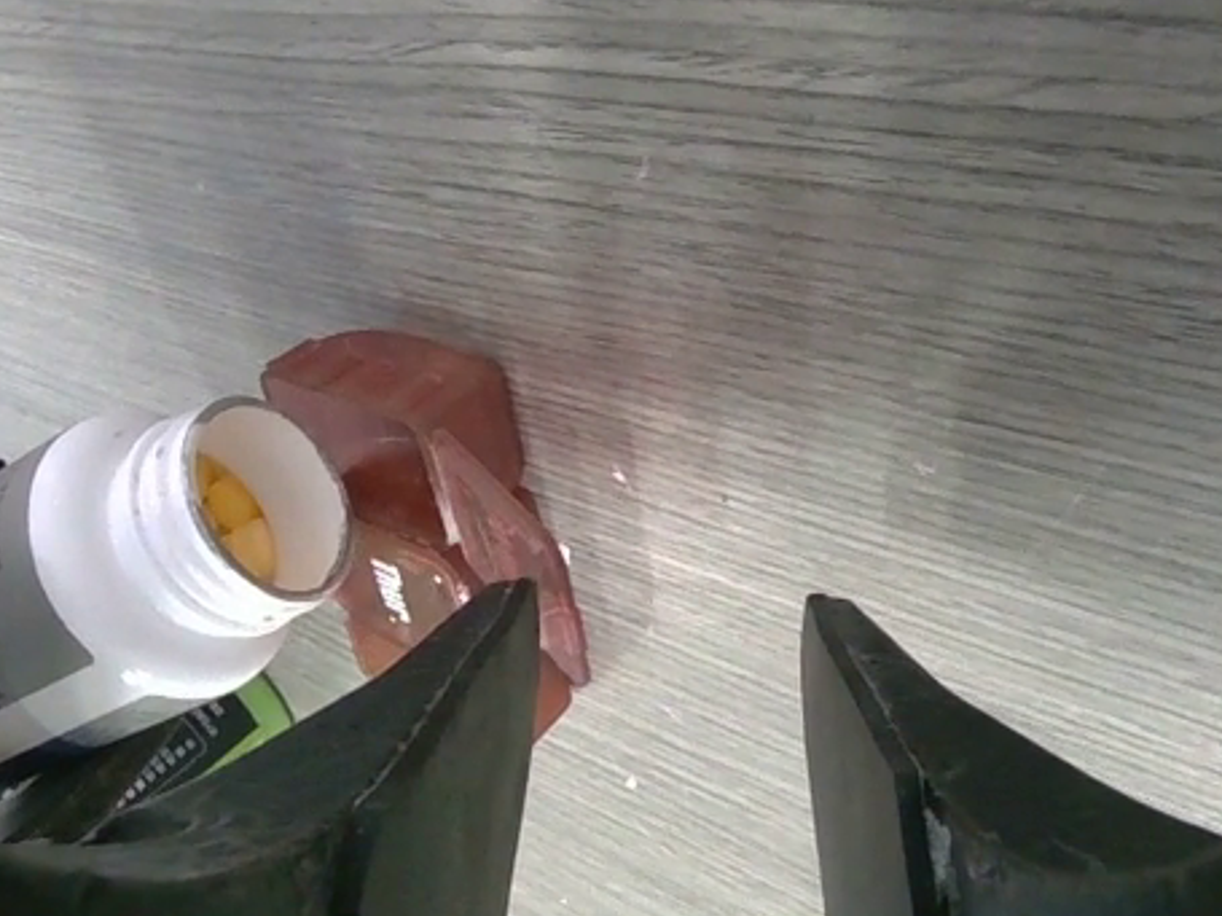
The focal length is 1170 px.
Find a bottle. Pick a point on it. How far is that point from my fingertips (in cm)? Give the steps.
Where the fingertips would meet: at (659, 613), depth ≈ 14.9 cm
Bottle: at (87, 600), depth ≈ 17.1 cm
Forward = object depth - fingertip depth = 17.1 - 14.9 = 2.2 cm
Right of the fingertips ≈ -8.5 cm
Down from the fingertips ≈ 0.1 cm
Total distance = sqrt(forward^2 + right^2 + down^2) = sqrt(2.2^2 + (-8.5)^2 + 0.1^2) = 8.8 cm
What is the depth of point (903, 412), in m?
0.150
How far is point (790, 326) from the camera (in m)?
0.153
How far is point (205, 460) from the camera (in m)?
0.176
